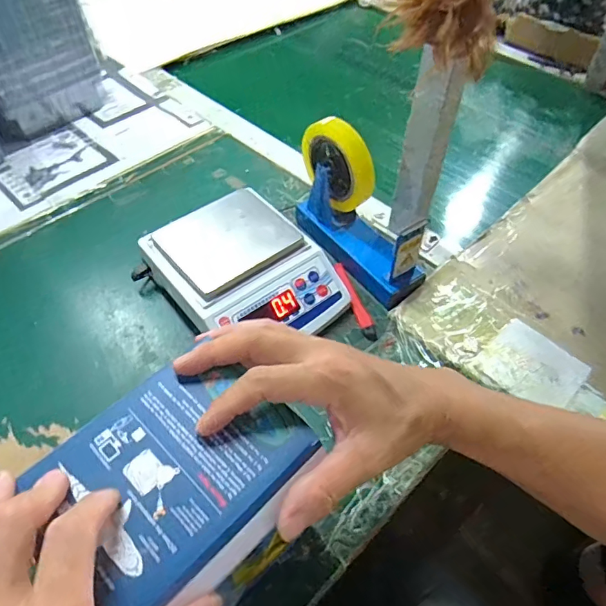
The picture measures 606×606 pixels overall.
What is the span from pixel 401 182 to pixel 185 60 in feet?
2.093

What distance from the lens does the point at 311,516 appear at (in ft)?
0.884

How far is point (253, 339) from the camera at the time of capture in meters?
0.303

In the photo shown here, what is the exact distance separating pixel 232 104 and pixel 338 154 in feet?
1.935

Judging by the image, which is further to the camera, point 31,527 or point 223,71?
point 223,71

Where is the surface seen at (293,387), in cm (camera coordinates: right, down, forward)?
(-0.6, 5.0, 28.1)

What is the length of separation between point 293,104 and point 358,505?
2.802 feet

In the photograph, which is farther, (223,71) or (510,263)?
(223,71)

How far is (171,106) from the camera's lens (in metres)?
0.884

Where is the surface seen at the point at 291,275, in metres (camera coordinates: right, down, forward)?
(-0.014, -0.033, 0.574)

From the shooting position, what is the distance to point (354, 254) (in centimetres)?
62.1

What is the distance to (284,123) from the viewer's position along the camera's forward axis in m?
1.061

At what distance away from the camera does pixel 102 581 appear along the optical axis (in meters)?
0.240

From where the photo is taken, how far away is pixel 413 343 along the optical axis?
1.862ft

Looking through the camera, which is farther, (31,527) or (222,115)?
(222,115)

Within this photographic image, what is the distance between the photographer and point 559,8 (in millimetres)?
1018

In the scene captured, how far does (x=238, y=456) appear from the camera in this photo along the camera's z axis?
0.919ft

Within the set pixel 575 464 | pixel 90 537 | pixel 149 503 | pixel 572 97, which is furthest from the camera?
pixel 572 97

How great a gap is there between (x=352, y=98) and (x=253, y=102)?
22.4 cm

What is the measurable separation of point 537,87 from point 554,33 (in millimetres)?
132

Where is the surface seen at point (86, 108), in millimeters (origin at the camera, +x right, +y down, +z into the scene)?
(-394, -353, 868)

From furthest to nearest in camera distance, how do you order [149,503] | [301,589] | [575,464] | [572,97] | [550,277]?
[572,97], [550,277], [301,589], [575,464], [149,503]

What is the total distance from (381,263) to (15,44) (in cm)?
63.6
